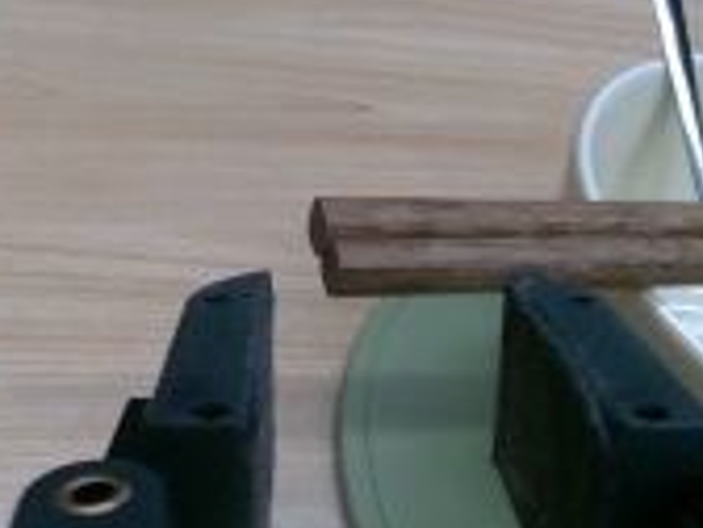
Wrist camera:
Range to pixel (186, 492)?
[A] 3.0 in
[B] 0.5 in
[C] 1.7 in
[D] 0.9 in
[A] 3.0 in
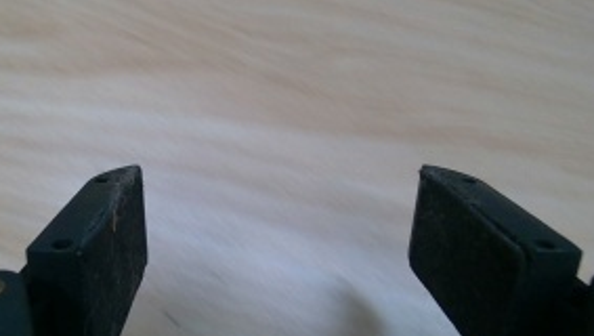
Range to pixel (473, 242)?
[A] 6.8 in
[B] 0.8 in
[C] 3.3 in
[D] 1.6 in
[C] 3.3 in
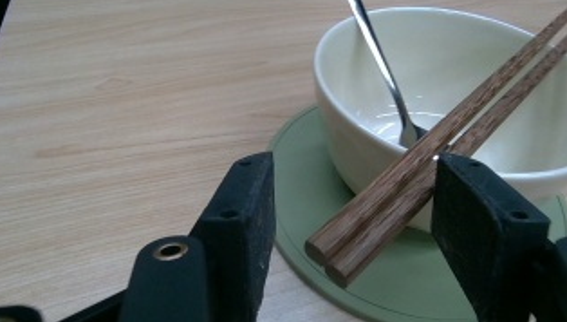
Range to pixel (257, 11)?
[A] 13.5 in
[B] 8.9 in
[A] 13.5 in
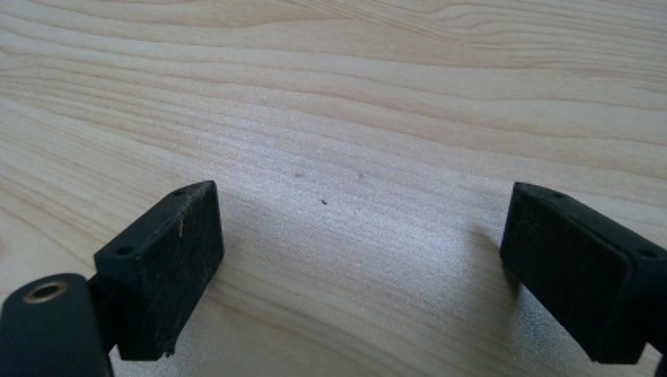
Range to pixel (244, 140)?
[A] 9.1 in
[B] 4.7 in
[B] 4.7 in
